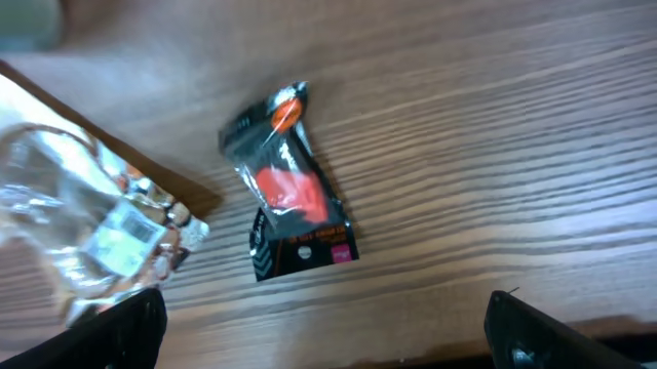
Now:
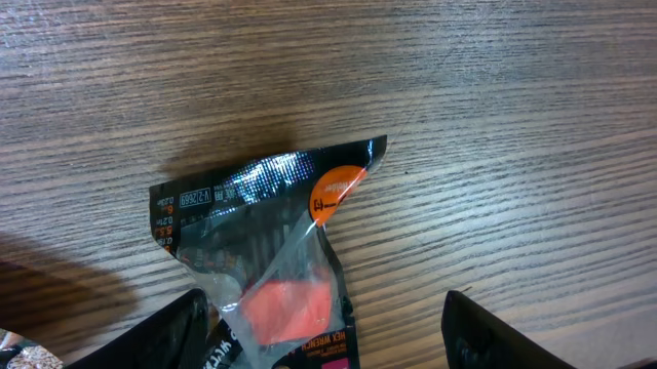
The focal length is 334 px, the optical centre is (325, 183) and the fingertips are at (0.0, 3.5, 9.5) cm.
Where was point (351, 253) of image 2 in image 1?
[337, 169]
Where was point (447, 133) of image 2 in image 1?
[381, 85]
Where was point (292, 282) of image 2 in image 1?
[280, 170]
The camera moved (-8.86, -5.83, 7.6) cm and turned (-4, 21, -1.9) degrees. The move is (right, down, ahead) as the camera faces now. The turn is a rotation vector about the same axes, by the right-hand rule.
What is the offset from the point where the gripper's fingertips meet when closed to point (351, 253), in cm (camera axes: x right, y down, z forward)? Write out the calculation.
Match in image 1: (337, 169)
Lens distortion: small
Corrected for the turn = (337, 169) rotated by (4, -21, 1.9) degrees = (211, 142)
Parallax in x = 211 - 351 = -140 px
Pixels from centre = 211 - 325 = -114 px
Depth = (focal length × move right - pixels from centre × move ahead) / parallax = (334 × (-8.86) - (-114) × 7.6) / (-140) = (-2959.24 - (-866.4)) / (-140) = -2092.84 / (-140) = 14.9 cm
Right of the camera = (x - centre x) × depth / focal length = (351 - 325) × 14.9 / 334 = 1.2 cm
Down from the camera = (y - centre y) × depth / focal length = (253 - 183) × 14.9 / 334 = 3.1 cm
From the fingertips = (right, down, depth) - fingertips = (1.2, 3.1, 14.9) - (0.0, 3.5, 9.5) = (1.2, -0.4, 5.4) cm
If I closed now, would that point be between the fingertips? no
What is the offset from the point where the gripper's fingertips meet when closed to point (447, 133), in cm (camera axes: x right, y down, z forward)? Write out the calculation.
Match in image 1: (381, 85)
Lens distortion: small
Corrected for the turn = (381, 85) rotated by (4, -21, 1.9) degrees = (261, 58)
Parallax in x = 261 - 447 = -186 px
Pixels from centre = 261 - 325 = -64 px
Depth = (focal length × move right - pixels from centre × move ahead) / parallax = (334 × (-8.86) - (-64) × 7.6) / (-186) = (-2959.24 - (-486.4)) / (-186) = -2472.84 / (-186) = 13.3 cm
Right of the camera = (x - centre x) × depth / focal length = (447 - 325) × 13.3 / 334 = 4.9 cm
Down from the camera = (y - centre y) × depth / focal length = (133 - 183) × 13.3 / 334 = -2.0 cm
From the fingertips = (right, down, depth) - fingertips = (4.9, -2.0, 13.3) - (0.0, 3.5, 9.5) = (4.9, -5.5, 3.8) cm
If I closed now, would that point be between the fingertips? no
